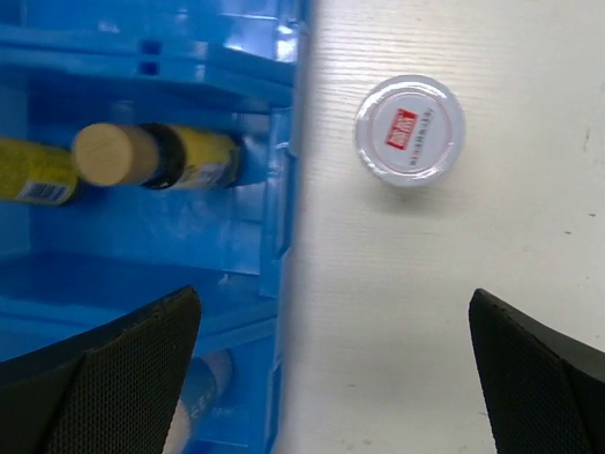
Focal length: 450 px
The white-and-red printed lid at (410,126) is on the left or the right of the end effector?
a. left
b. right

b

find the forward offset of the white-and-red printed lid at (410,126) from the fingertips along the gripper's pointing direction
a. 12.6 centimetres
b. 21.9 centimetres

a

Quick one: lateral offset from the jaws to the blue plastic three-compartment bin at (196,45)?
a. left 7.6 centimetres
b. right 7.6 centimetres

a

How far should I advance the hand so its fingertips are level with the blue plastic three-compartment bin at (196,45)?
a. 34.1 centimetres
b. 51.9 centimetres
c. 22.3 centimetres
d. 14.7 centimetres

d

